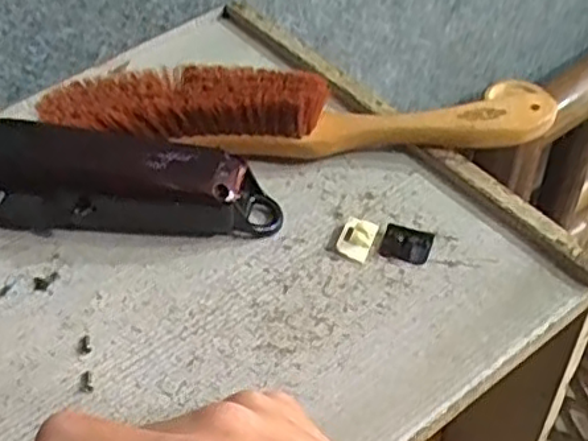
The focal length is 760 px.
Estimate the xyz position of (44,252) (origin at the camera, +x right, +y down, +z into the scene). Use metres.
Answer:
(-0.125, 0.016, 0.376)

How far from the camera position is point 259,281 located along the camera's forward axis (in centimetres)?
35.7

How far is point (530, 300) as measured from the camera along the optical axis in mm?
338

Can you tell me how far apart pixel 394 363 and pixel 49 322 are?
159 mm

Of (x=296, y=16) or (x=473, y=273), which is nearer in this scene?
(x=473, y=273)

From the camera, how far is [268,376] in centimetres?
32.4

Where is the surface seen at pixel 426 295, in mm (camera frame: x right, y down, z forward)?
(60, 34, 346)

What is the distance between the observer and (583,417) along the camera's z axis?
0.971 meters

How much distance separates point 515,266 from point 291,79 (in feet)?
0.473

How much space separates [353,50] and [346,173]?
1.004 ft

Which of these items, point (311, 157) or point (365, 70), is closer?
point (311, 157)

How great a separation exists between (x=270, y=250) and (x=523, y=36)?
0.582 meters

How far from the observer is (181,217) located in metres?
0.360

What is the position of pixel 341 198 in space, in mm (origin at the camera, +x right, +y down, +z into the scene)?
(24, -11, 388)

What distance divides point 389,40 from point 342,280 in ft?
1.312

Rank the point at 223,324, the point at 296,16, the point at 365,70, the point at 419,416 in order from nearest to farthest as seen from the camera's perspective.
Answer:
the point at 419,416 → the point at 223,324 → the point at 296,16 → the point at 365,70

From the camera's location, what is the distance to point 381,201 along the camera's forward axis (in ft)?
1.258

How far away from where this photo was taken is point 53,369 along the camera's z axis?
33.3 centimetres

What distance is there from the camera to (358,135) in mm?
393

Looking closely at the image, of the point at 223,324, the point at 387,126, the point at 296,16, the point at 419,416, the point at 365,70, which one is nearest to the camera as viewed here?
the point at 419,416

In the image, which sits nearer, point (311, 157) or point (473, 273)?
point (473, 273)

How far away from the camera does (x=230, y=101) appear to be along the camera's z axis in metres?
0.381
